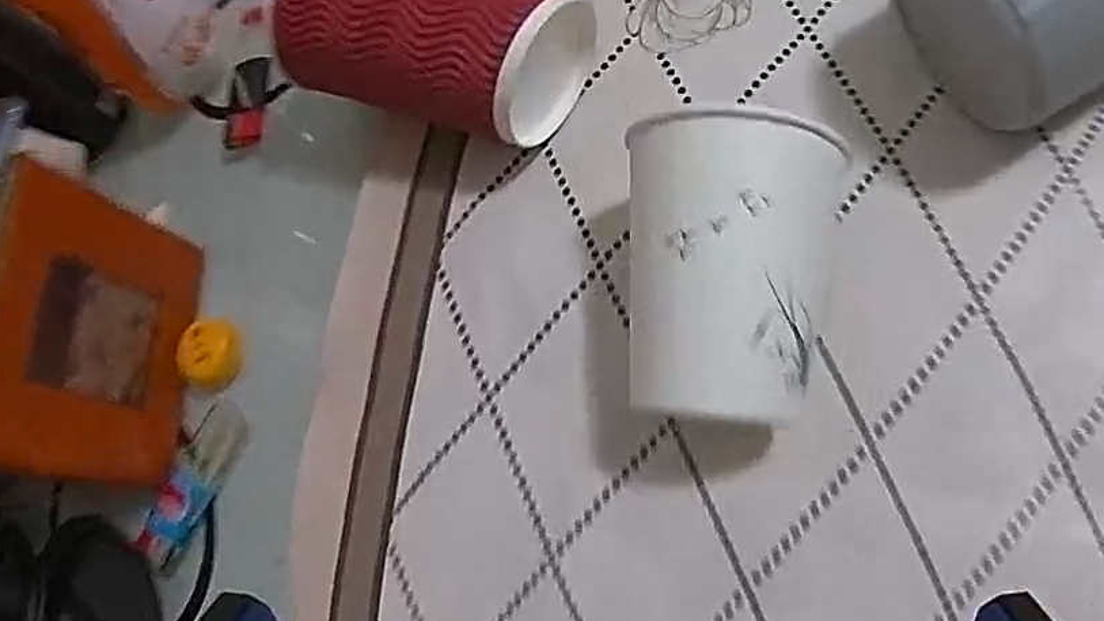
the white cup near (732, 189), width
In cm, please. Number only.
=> 5.9
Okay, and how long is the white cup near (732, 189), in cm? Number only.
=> 8.9
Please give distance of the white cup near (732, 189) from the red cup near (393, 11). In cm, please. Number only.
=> 14.1
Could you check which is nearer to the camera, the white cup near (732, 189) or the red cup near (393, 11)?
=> white cup
